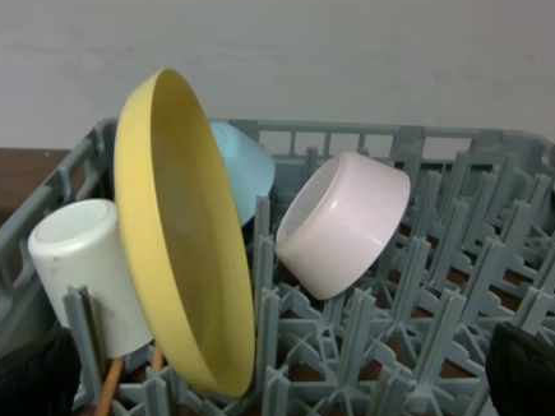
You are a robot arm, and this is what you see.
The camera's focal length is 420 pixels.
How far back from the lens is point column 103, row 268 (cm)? 23.9 cm.
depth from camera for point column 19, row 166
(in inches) 21.5 in.
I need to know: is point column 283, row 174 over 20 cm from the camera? Yep.
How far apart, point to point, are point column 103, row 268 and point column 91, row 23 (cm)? 41.3 cm.
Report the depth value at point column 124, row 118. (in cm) 17.8 cm.
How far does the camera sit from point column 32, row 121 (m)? 0.578 m.
